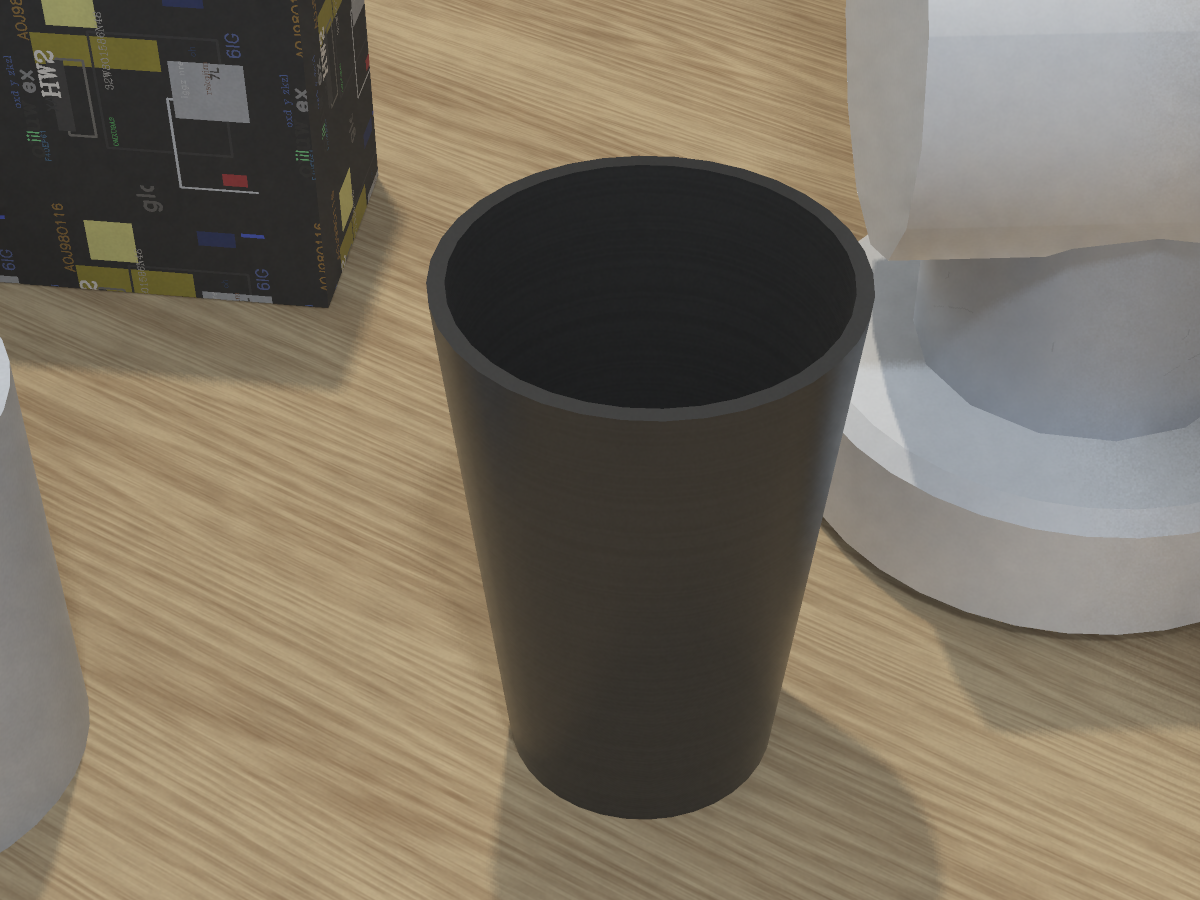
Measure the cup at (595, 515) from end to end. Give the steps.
Real span ~ 12.1 cm
Edges: (533, 774), (682, 158)
Span in pixels = sqrt((682 - 533)**2 + (774 - 158)**2) = 634 px
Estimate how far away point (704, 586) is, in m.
0.346
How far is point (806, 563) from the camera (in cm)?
36.6
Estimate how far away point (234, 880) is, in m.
0.383
